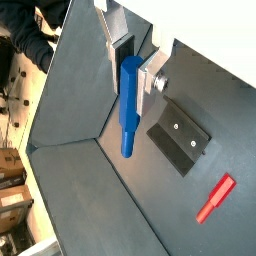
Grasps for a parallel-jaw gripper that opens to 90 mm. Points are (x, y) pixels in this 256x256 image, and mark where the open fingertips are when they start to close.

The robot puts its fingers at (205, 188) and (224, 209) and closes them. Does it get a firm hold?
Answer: Yes

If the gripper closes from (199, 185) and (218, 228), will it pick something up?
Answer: Yes

